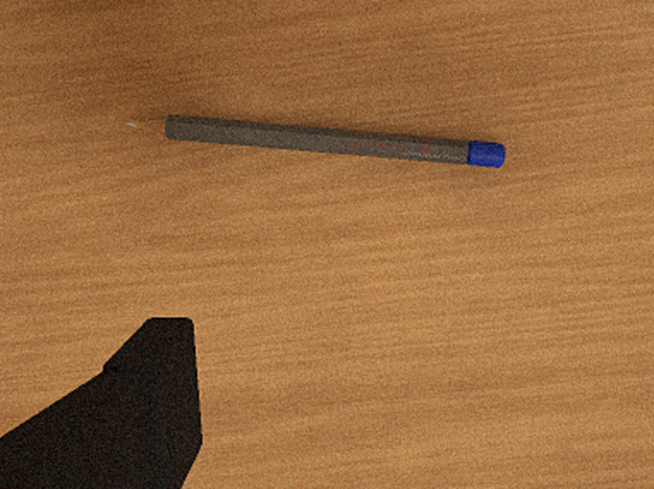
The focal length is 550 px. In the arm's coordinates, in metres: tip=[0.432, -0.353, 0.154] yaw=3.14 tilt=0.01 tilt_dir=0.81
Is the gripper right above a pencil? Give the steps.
Pencil: at (325, 139)
Spot straight below the gripper: (417, 239)
Offset right in the picture: about -0.028 m
Offset up in the picture: about 0.033 m
Picture right, in the arm's axes = (cos(yaw), sin(yaw)) = (cos(3.14), sin(3.14)) = (-1.000, 0.002)
Picture up, in the arm's axes = (-sin(yaw), cos(yaw)) = (-0.002, -1.000)
Move = offset right * picture right + offset up * picture up = -0.028 * (-1.000, 0.002) + 0.033 * (-0.002, -1.000) = (0.028, -0.033) m
Goal = tip + move = (0.432, -0.353) + (0.028, -0.033) = (0.460, -0.386) m
Distance to move = sqrt(0.028^2 + (-0.033)^2) = 0.043 m
Lined up (within 0.02 m)? 0.043 >= 0.02, so no
